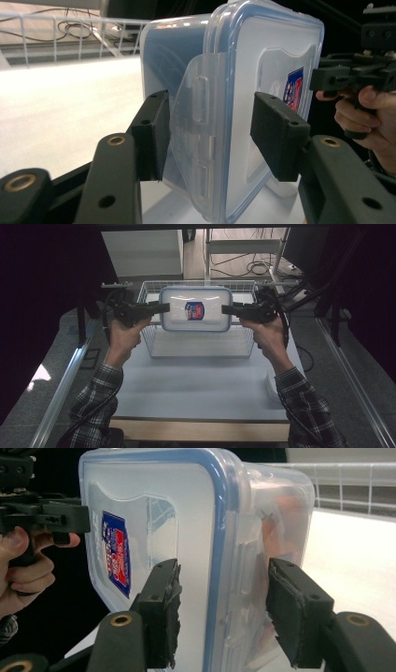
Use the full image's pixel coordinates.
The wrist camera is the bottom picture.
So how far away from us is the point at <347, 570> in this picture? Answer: 430 mm
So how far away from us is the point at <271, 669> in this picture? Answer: 344 mm
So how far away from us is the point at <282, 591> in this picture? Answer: 85 mm
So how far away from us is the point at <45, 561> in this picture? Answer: 268 mm
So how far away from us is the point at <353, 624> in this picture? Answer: 63 mm
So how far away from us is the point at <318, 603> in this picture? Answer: 69 mm
